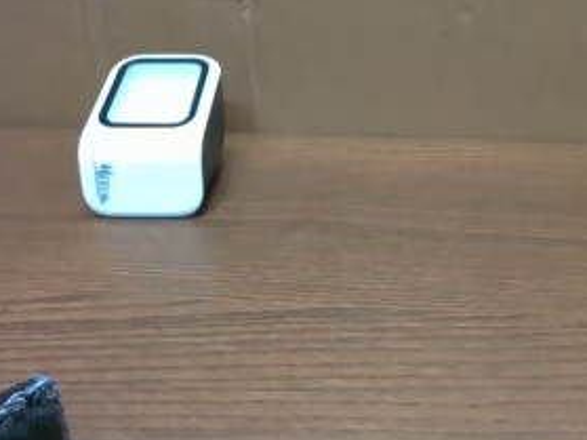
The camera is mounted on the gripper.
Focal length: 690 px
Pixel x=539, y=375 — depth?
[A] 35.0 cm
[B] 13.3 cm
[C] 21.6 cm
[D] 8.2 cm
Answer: A
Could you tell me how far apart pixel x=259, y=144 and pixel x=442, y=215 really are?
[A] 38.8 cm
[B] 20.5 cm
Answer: B
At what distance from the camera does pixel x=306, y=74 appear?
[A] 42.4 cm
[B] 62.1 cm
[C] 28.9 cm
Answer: B
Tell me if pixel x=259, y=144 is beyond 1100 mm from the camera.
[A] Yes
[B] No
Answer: B
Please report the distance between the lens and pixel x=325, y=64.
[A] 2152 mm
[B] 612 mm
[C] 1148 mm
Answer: B
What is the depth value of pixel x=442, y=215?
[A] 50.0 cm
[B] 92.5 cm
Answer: A
